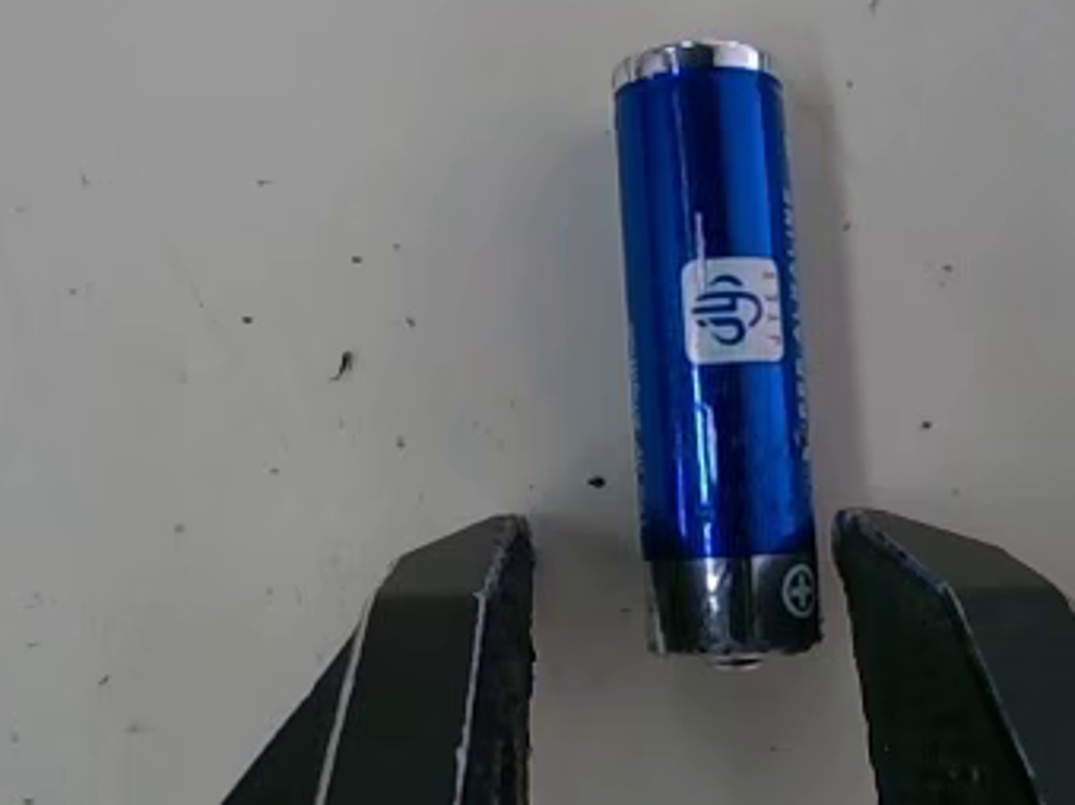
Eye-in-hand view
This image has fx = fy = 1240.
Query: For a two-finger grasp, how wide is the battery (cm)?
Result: 1.3 cm
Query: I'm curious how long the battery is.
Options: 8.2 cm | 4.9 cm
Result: 4.9 cm
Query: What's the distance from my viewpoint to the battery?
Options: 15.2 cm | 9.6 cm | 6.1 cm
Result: 9.6 cm
